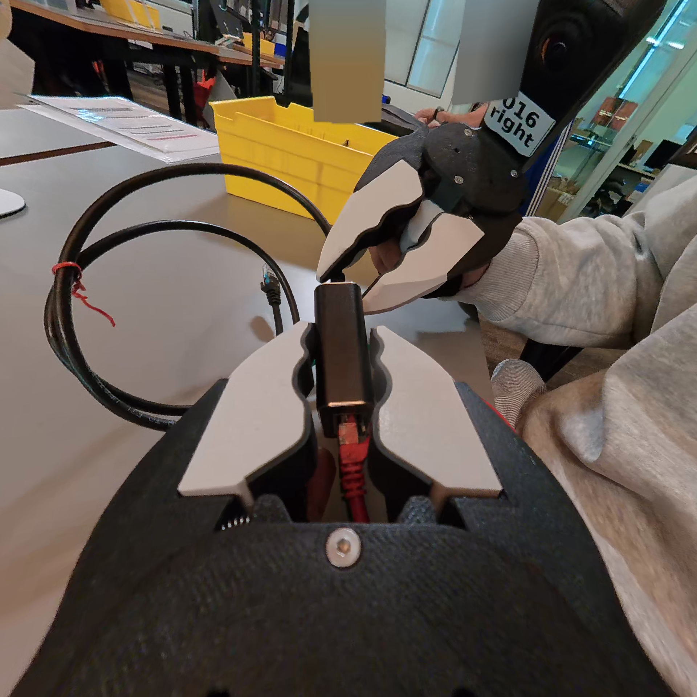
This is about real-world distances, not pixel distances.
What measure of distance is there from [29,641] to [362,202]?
0.236m

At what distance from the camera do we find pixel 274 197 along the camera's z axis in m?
0.418

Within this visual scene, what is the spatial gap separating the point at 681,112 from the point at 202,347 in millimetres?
4906

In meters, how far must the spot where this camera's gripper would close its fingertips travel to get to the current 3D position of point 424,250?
0.066

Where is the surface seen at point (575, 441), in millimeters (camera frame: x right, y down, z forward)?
(182, 74, 234)

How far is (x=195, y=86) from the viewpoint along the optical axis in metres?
2.932

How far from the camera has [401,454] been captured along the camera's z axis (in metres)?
0.070

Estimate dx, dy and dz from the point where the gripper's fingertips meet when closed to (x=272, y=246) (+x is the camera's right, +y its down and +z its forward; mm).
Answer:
(-90, -113, 207)

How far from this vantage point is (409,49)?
16.343 feet

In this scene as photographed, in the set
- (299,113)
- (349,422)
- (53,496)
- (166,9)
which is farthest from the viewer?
(166,9)

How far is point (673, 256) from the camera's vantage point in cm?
26.9

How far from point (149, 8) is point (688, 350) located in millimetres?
3166

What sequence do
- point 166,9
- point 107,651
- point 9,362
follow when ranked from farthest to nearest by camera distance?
point 166,9, point 9,362, point 107,651

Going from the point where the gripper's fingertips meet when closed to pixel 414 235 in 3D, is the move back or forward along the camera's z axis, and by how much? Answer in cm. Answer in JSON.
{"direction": "forward", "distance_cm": 6.1}

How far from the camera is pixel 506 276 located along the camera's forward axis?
292 mm

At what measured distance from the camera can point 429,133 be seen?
182 mm

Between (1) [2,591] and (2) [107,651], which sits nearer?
(2) [107,651]

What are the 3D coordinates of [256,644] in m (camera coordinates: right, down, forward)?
(-0.013, 0.041, 0.040)

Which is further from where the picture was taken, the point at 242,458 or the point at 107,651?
the point at 242,458

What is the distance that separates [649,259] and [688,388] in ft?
0.531

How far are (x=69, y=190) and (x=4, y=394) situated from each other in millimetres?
294

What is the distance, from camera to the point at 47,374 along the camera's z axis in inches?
7.10

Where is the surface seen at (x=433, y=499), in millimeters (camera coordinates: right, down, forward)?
(18, 33, 63)

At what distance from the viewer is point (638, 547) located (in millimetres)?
185

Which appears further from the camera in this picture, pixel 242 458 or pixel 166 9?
pixel 166 9

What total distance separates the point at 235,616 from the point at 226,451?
1.35 inches

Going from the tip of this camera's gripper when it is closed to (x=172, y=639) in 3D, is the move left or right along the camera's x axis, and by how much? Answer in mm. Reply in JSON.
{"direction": "left", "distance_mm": 23}
